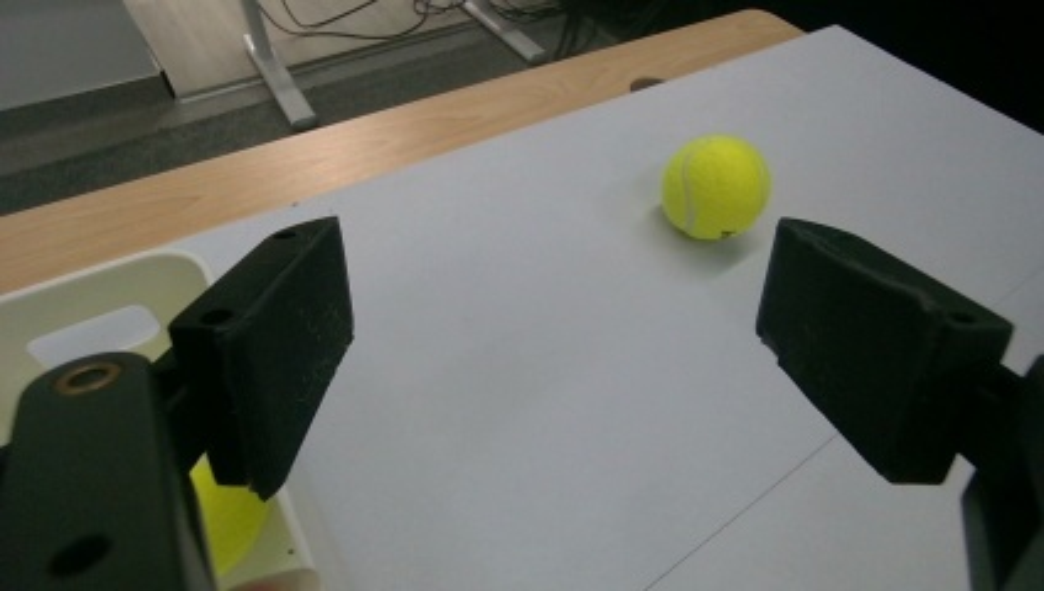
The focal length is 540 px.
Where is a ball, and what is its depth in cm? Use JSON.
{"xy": [717, 185], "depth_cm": 31.7}
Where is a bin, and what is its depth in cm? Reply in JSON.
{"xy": [72, 306], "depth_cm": 20.0}
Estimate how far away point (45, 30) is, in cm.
149.1
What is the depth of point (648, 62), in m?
0.55
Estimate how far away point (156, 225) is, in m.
0.36
